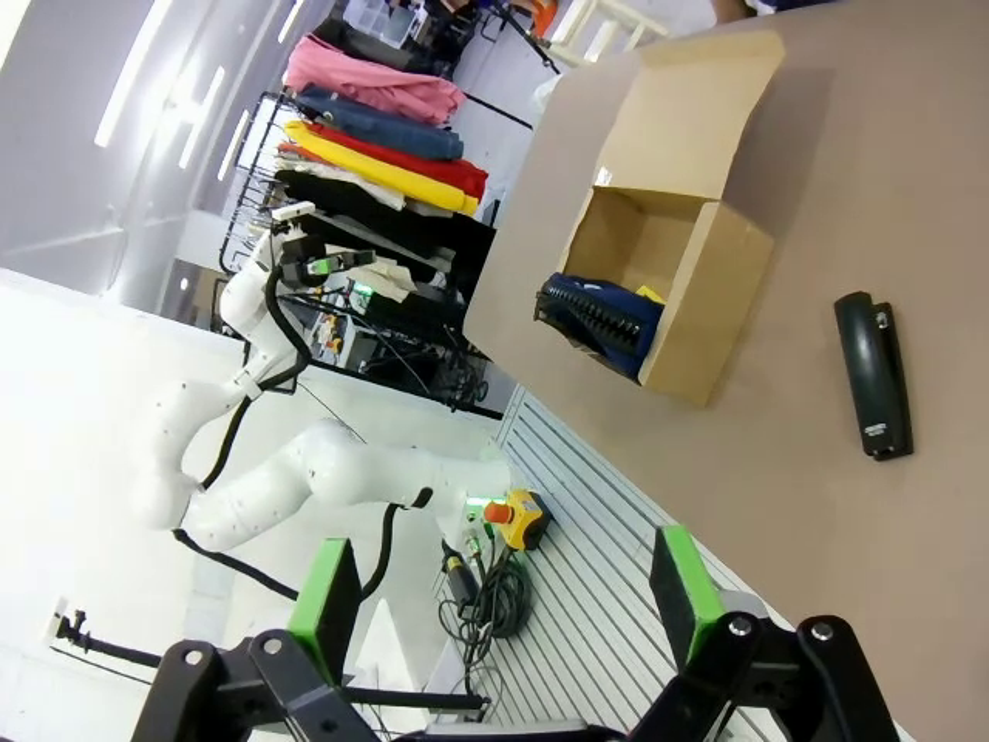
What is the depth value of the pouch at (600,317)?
approx. 51.8 centimeters

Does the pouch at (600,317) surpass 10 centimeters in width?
no

